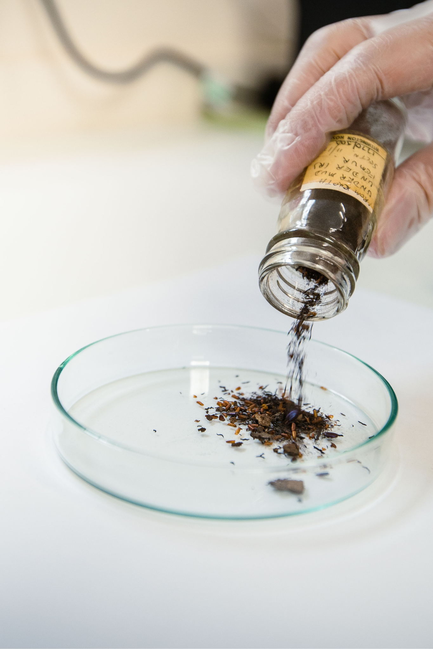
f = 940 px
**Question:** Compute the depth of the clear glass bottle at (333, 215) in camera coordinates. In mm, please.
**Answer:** 265mm from the camera.

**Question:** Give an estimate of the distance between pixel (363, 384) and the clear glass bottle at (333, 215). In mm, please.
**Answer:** Roughly 58mm in a straight line.

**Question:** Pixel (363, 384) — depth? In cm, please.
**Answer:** Depth: 29.3cm.

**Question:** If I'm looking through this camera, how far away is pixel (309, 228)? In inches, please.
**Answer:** Its depth is about 10.4in.

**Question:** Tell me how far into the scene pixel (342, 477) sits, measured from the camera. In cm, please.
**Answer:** About 24.5cm.

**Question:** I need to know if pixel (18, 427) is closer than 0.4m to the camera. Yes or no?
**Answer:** Yes

